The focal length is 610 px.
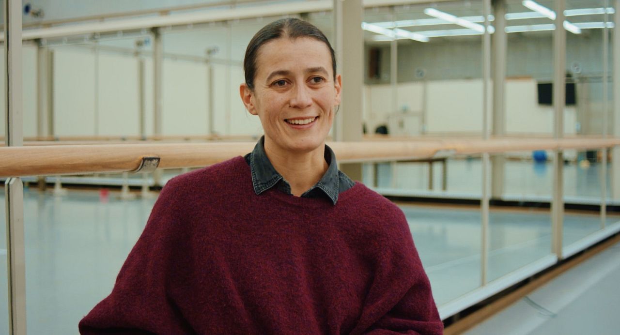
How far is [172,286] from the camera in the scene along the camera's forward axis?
117 cm

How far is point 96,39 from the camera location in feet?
8.66

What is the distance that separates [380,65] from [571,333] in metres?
9.33

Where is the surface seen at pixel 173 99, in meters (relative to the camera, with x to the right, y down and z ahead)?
(-1.42, -0.70, 6.32)

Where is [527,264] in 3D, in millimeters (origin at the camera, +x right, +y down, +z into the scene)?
(1483, 663, 4148)

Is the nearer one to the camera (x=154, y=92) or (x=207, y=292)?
(x=207, y=292)

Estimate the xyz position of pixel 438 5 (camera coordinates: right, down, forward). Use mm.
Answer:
(1908, -2411, 9016)

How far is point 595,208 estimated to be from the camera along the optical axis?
25.1ft

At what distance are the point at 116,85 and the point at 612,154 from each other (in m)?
6.03

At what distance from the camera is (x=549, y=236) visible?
562 centimetres

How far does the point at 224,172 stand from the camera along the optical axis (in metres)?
1.25

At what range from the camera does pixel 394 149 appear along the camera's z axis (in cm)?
232

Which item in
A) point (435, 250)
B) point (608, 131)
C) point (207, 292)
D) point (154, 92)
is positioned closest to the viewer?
point (207, 292)

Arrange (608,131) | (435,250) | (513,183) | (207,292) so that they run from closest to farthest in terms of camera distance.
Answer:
(207,292) → (435,250) → (608,131) → (513,183)

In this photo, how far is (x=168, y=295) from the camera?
46.3 inches

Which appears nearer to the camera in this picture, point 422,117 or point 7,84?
point 7,84

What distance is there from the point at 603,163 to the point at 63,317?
19.6ft

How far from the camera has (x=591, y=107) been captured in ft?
39.3

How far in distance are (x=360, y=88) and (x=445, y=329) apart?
4.17ft

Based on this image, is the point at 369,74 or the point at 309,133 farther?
the point at 369,74

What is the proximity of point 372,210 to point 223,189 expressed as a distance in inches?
13.0

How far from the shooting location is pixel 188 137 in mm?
5496

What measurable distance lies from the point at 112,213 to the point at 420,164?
6.52m
